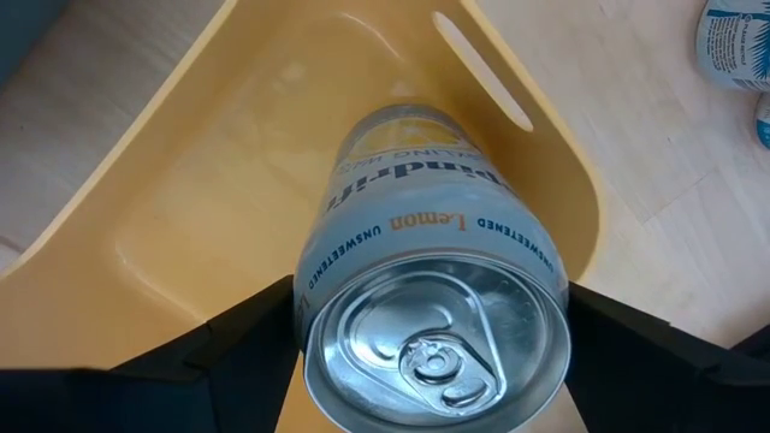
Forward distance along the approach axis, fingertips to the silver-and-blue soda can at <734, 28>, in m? 0.079 m
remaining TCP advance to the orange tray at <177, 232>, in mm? 82 mm
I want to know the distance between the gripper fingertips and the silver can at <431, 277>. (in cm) 3.5 cm
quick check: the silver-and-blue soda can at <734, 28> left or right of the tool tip right
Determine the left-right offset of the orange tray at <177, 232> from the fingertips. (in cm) left 11.4 cm
